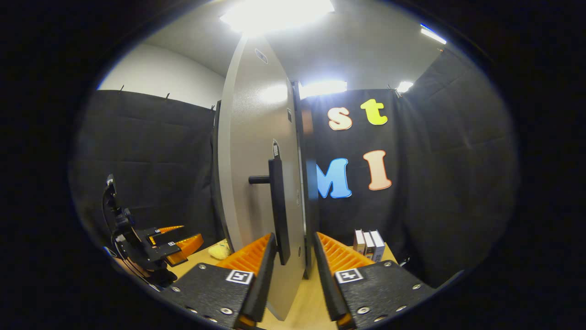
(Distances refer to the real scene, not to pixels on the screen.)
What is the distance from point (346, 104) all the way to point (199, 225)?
163.8cm

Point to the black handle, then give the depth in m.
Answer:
(278, 208), 0.131 m

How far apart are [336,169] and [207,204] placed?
102.6 centimetres

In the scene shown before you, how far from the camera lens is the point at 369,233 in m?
0.514

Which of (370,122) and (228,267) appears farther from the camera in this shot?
(370,122)

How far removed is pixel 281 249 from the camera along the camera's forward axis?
126 millimetres

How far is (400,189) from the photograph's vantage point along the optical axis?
2.557 feet

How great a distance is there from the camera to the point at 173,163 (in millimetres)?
852

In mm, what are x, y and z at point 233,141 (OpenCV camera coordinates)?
(-55, -27, 122)

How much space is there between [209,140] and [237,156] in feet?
4.462

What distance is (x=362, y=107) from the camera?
94.7cm

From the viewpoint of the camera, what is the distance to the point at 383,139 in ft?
2.843

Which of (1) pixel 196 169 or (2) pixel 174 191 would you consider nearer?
(2) pixel 174 191

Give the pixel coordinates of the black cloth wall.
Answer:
[439, 183]

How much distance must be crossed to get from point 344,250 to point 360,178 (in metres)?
0.892

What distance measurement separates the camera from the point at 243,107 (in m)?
0.140

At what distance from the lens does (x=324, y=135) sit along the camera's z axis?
1002 mm

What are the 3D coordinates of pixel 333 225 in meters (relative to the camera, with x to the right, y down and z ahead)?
(0.269, 0.442, 0.905)

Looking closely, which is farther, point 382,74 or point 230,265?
point 382,74
